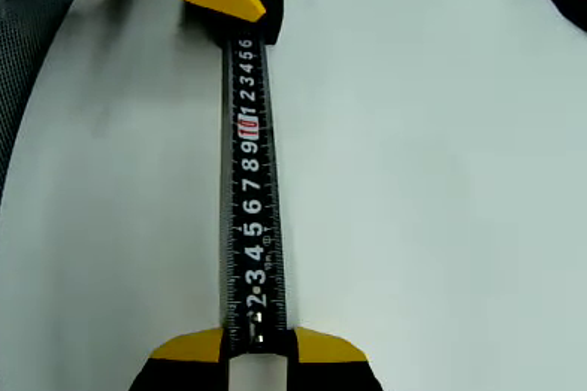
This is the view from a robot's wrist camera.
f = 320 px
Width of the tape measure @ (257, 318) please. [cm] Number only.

2.1

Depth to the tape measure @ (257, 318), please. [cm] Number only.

10.7

